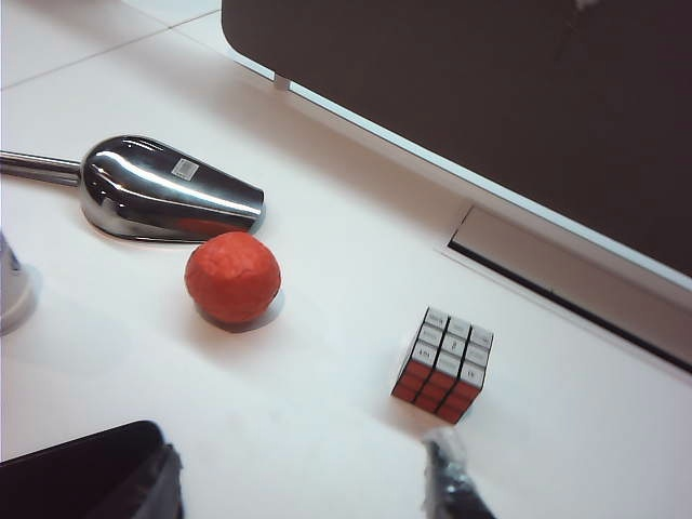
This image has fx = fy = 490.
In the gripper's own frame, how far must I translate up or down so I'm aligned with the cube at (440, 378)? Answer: down by 7.4 inches
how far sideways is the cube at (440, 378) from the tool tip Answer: right by 2.8 inches
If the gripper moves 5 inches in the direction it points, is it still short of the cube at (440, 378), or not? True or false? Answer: true
